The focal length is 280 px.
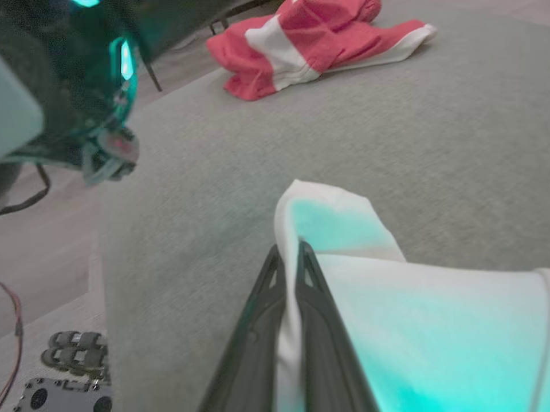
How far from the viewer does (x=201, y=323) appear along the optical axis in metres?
0.14

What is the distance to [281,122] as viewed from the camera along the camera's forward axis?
23.3 centimetres

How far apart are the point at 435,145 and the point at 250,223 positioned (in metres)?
0.12

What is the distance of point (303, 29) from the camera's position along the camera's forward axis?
9.72 inches

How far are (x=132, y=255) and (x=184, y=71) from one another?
1542 millimetres

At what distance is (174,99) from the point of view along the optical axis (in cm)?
35.1

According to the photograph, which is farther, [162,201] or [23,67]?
[162,201]

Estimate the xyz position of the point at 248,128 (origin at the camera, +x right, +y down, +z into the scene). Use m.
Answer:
(-0.022, -0.065, 0.243)

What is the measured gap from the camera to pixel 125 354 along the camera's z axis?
146 millimetres

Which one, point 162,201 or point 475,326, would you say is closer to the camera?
point 475,326

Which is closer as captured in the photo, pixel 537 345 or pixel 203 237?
pixel 537 345

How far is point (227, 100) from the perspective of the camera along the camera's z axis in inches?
11.55

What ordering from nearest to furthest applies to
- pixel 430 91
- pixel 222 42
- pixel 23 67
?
pixel 23 67, pixel 430 91, pixel 222 42

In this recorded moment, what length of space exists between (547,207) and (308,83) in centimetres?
20.5

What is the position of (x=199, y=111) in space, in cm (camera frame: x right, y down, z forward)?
(-7.7, -9.6, 29.9)

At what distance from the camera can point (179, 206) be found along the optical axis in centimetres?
20.6

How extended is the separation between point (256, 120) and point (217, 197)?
8.7cm

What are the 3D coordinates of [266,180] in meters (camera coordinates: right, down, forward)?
(-0.005, -0.017, 0.192)

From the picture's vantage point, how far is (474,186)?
13.8 centimetres

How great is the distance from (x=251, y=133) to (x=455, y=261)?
0.17 meters

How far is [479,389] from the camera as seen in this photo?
0.09 m

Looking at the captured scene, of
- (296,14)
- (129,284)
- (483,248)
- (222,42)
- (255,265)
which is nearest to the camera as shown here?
(483,248)

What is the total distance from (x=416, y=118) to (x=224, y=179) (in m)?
0.14
